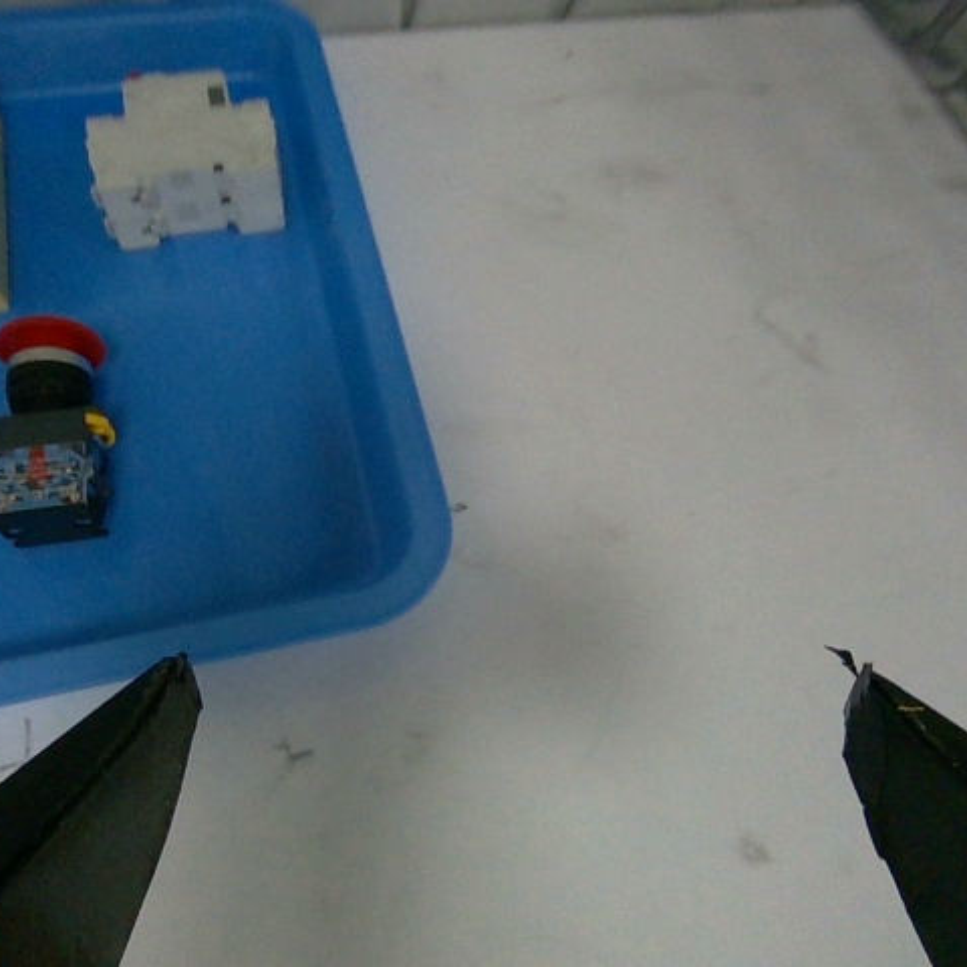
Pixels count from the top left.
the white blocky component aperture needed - 7.5 centimeters
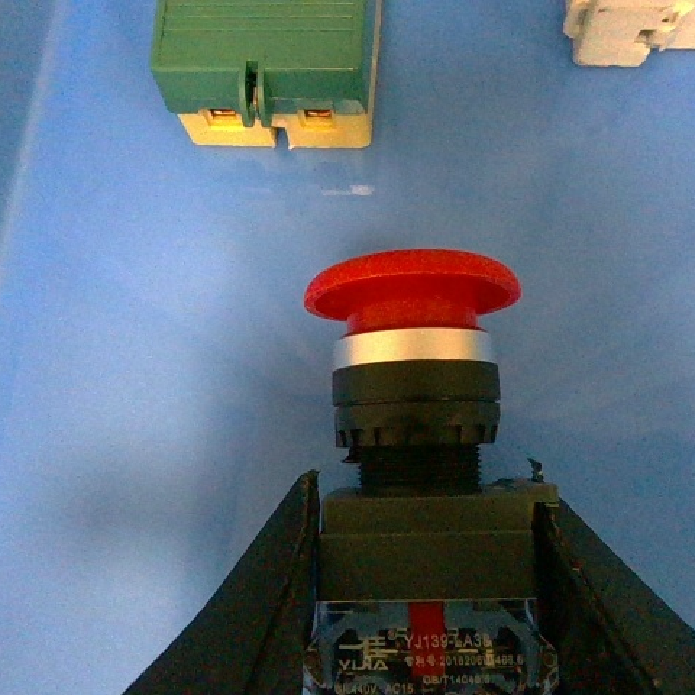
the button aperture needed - 1.1 centimeters
